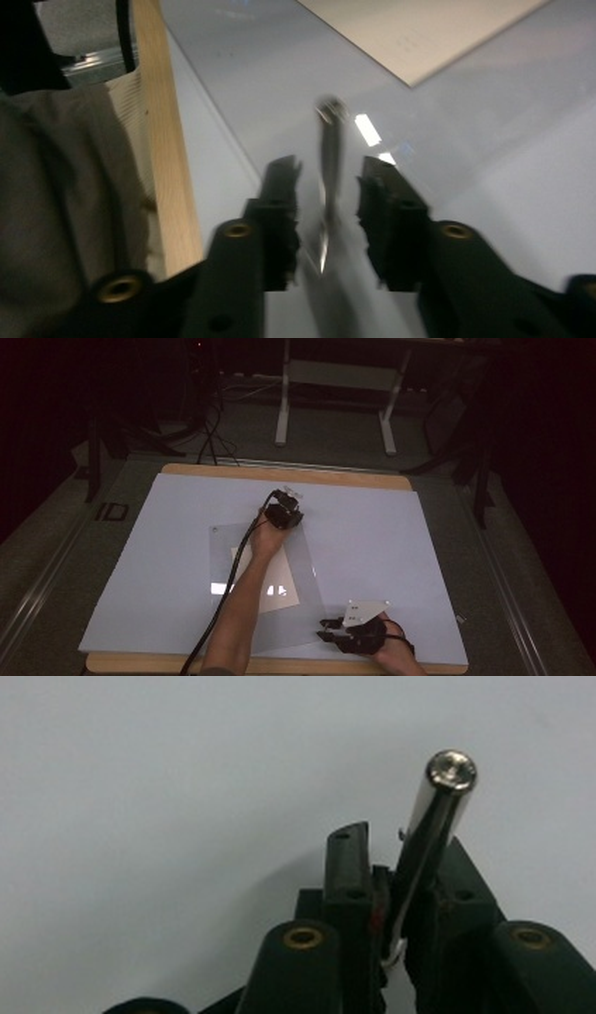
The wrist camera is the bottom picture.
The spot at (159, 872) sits 12.6cm from the camera.
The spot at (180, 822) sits 13.3cm from the camera.
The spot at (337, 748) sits 14.4cm from the camera.
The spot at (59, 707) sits 15.5cm from the camera.
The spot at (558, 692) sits 15.4cm from the camera.
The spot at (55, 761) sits 14.5cm from the camera.
